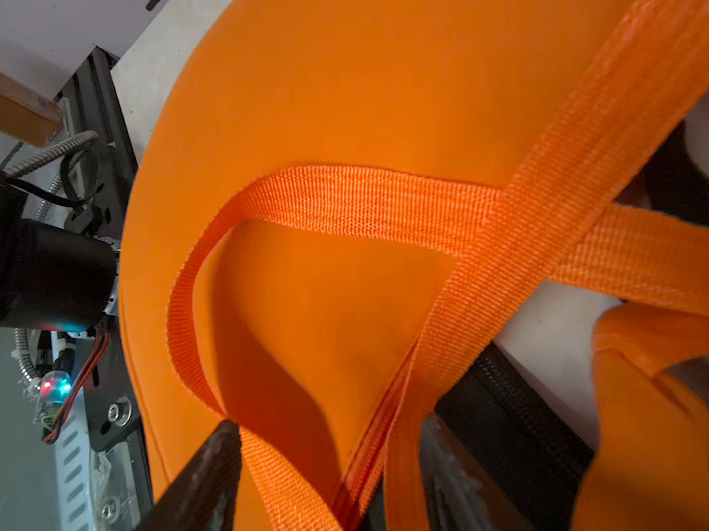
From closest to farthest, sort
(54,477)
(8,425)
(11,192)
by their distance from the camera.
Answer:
1. (11,192)
2. (54,477)
3. (8,425)

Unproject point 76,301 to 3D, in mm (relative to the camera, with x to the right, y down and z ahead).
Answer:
(-176, 21, 198)

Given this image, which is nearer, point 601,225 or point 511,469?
point 601,225

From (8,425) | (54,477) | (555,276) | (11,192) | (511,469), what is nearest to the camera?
(555,276)

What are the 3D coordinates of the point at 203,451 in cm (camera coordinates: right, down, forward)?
(-3.3, 3.7, 7.1)

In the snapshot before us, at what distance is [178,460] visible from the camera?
0.455 ft

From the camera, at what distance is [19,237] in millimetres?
174

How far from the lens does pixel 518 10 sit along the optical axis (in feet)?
0.332

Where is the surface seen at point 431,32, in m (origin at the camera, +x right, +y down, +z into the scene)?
(0.026, -0.074, 0.111)

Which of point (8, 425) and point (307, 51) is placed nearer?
point (307, 51)

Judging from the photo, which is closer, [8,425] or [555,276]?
[555,276]

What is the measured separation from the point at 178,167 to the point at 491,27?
137mm

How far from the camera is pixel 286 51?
132mm

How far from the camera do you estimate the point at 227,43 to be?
0.143 metres

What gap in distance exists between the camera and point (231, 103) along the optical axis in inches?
5.54

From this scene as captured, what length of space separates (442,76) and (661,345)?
0.095 m

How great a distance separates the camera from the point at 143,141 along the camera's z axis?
29.0cm

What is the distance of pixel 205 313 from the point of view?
0.142 m

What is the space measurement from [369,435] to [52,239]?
0.703 ft

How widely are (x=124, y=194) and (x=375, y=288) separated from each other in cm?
26.2

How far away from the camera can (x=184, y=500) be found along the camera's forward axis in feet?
0.199

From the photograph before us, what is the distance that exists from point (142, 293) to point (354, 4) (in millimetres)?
150

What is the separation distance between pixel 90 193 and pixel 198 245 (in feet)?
0.763
